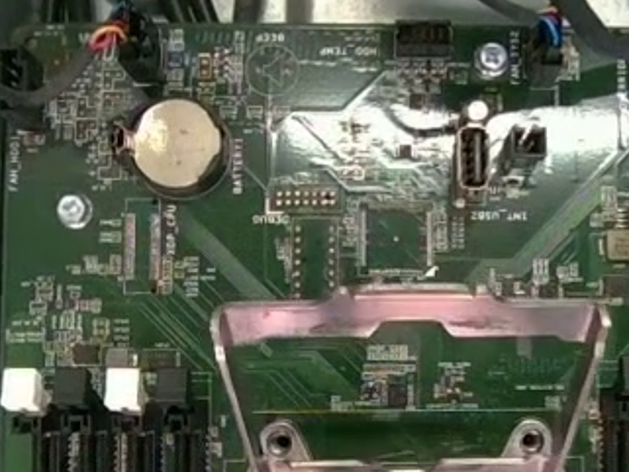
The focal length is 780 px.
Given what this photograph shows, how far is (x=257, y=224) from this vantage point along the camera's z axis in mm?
180

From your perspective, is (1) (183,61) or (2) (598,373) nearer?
(2) (598,373)

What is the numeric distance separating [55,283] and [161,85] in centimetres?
5.1

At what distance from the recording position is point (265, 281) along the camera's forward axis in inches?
7.01

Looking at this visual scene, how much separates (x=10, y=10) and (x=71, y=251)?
0.058 meters

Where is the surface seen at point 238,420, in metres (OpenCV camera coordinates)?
(-0.017, 0.040, 0.170)

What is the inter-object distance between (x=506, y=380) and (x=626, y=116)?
6.8 centimetres

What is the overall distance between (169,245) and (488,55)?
0.085m

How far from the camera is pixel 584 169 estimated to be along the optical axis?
6.93 inches

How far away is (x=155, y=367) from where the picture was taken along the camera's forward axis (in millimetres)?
176

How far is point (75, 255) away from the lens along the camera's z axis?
182mm

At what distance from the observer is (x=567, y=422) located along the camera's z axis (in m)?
0.164

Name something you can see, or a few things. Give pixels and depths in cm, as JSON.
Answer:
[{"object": "motherboard", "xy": [379, 151], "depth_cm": 18.1}]

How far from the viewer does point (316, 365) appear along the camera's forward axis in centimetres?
17.3

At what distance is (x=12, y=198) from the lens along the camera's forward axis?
0.609ft

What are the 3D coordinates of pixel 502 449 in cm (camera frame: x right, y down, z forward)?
(4.1, 4.7, 16.5)
